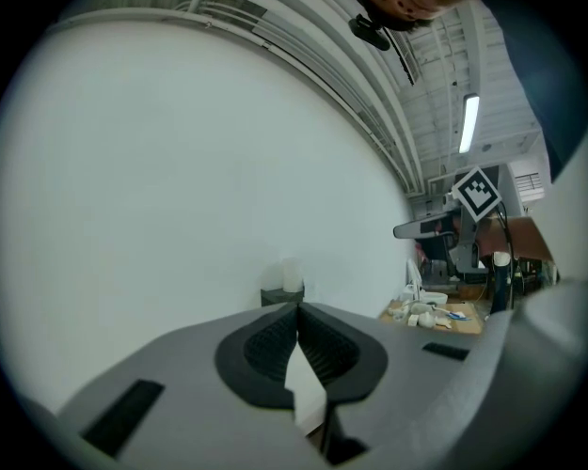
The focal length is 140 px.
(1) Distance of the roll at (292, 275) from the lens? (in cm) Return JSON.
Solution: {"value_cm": 40.5}
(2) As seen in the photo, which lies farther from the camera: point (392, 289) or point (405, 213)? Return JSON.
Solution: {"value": "point (405, 213)"}
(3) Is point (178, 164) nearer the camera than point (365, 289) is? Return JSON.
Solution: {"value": true}
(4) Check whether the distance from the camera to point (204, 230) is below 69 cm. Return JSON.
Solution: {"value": true}
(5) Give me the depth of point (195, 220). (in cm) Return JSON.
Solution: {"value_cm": 30.4}
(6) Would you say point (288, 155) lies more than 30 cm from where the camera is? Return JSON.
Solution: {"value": true}
